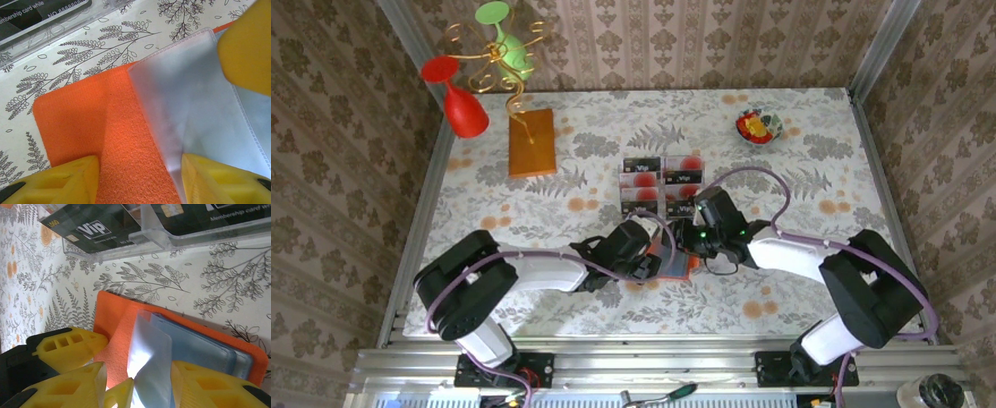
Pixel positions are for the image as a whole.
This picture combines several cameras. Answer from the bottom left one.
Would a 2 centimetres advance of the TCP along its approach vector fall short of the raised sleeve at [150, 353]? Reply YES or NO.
YES
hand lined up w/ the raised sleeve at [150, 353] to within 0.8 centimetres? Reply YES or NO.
NO
